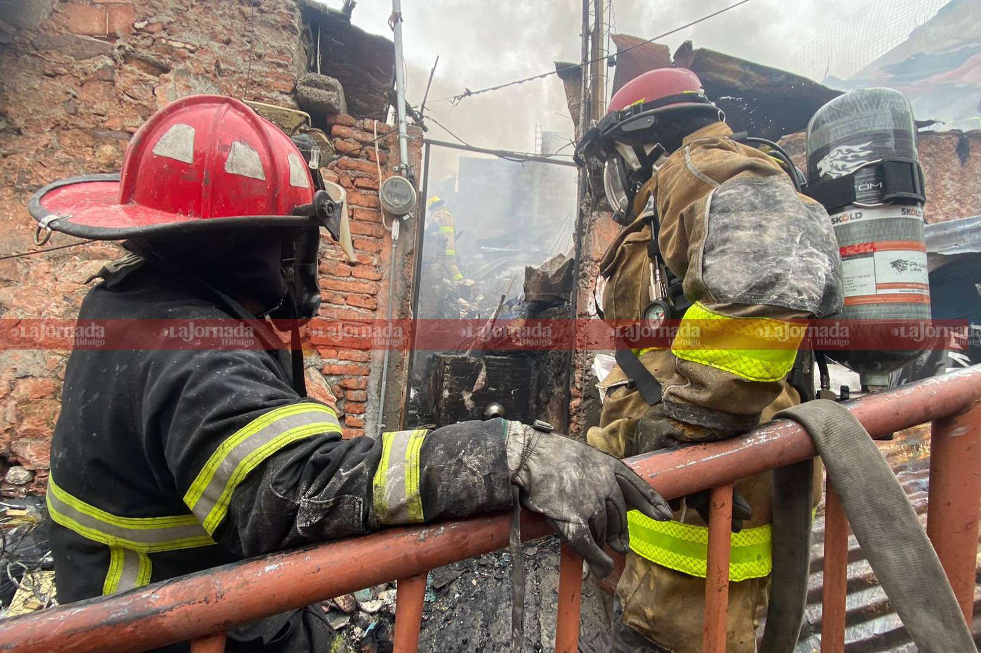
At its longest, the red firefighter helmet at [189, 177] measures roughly 36.7 cm.
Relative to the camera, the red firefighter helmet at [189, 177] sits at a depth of 63.6 cm.
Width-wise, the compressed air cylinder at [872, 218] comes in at 14.9 cm.
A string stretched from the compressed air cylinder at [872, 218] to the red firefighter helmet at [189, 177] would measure 102.3 cm.
